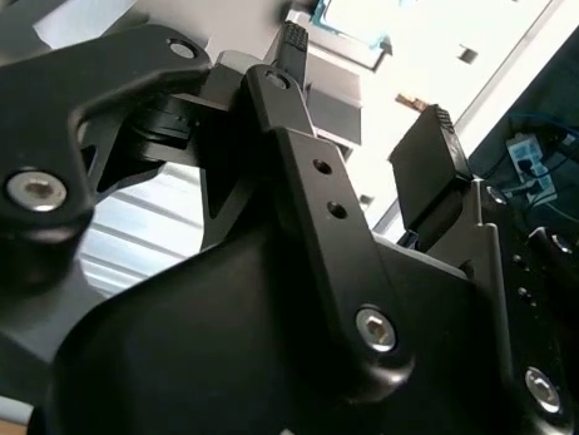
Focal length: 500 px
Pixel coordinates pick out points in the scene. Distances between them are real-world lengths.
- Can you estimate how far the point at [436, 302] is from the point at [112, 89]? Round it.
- 7 centimeters
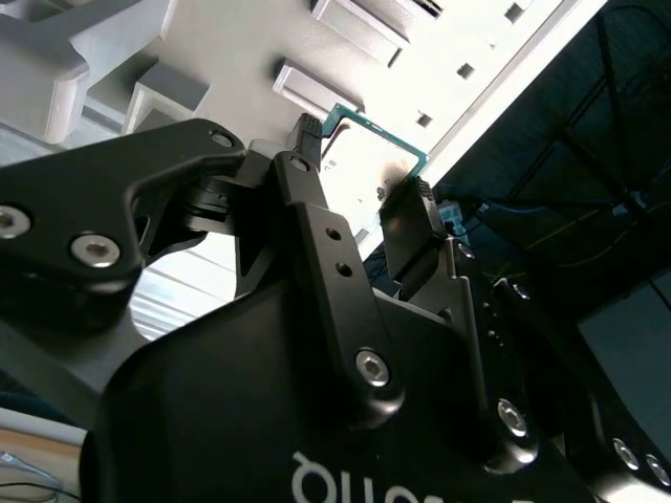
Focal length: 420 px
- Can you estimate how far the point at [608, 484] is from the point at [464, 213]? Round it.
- 132 centimeters
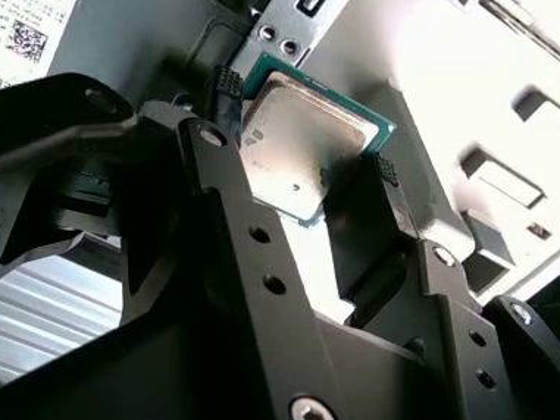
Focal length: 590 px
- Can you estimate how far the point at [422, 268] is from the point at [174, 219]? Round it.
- 5 centimeters
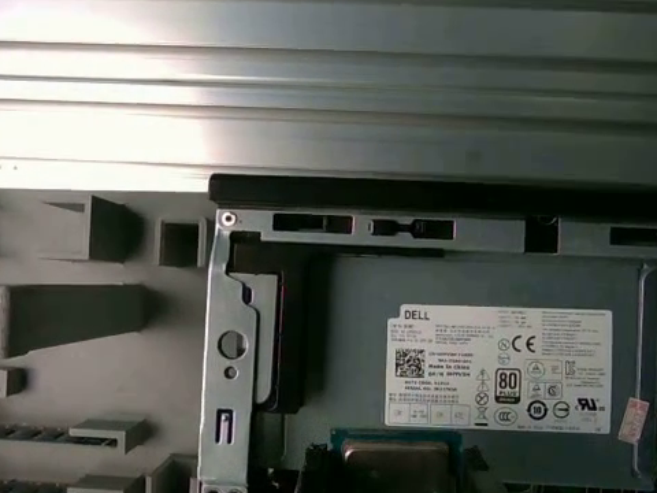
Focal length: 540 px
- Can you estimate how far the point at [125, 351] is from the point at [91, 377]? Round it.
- 3 centimeters
